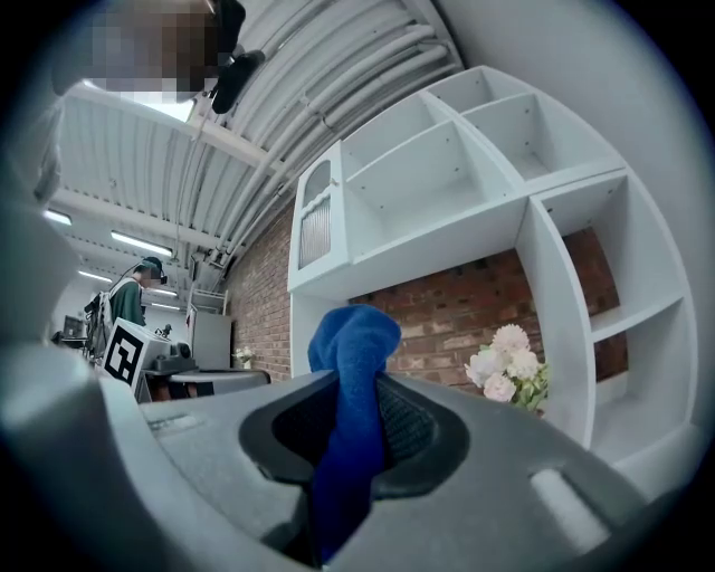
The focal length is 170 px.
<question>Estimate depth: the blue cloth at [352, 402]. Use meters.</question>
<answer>Approximately 0.089 meters.</answer>
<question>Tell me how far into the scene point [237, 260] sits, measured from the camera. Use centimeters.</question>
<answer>Approximately 262.7 centimeters.</answer>
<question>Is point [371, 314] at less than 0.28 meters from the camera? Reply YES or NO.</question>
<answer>YES.</answer>
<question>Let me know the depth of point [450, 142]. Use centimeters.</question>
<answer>Approximately 38.3 centimeters.</answer>
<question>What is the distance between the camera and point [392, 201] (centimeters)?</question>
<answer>Approximately 62.7 centimeters.</answer>
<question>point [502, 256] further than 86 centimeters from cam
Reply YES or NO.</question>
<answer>NO.</answer>
